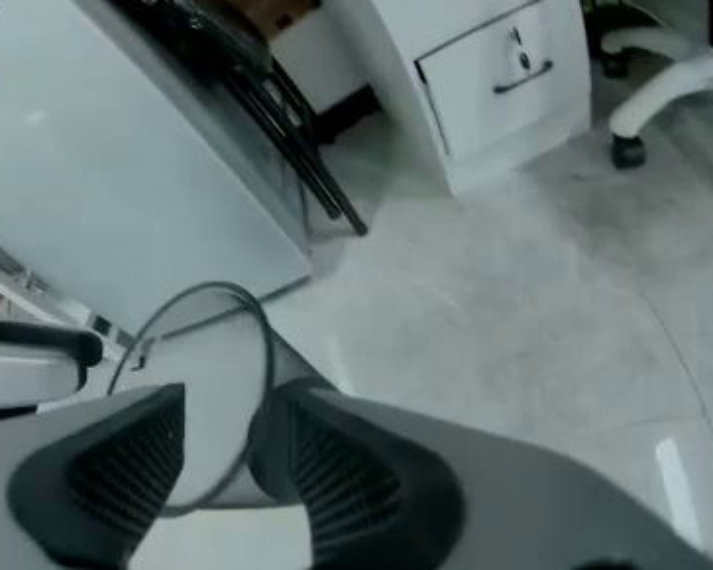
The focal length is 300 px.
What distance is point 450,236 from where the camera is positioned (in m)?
0.53

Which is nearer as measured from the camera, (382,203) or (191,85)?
(191,85)

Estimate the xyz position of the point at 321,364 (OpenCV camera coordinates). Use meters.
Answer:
(-0.054, 0.132, 0.495)

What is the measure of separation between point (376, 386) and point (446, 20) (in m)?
0.51

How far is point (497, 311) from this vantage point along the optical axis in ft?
1.42

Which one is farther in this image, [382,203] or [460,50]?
[382,203]

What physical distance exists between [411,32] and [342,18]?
0.32 meters

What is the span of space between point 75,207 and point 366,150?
2.248ft

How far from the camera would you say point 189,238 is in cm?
41.6

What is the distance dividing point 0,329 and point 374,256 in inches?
21.34

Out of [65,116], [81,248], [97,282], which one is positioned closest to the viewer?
[65,116]

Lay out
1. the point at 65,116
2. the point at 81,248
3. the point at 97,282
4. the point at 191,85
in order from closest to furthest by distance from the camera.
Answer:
the point at 65,116 < the point at 191,85 < the point at 81,248 < the point at 97,282

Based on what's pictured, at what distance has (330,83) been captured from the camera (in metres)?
0.76

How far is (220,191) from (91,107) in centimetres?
20.9

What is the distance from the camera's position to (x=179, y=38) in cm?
26.1

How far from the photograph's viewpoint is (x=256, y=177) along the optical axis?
0.41 meters

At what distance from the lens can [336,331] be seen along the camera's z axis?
51.9 cm

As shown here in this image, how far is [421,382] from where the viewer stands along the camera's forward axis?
42.6 cm

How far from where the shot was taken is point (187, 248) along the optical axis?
16.94 inches

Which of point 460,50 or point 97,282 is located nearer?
point 460,50

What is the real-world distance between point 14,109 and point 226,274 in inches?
16.82

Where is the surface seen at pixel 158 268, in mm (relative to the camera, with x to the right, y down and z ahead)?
(-347, -23, 447)

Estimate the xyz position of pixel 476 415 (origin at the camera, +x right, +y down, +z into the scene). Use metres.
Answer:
(0.155, 0.161, 0.377)
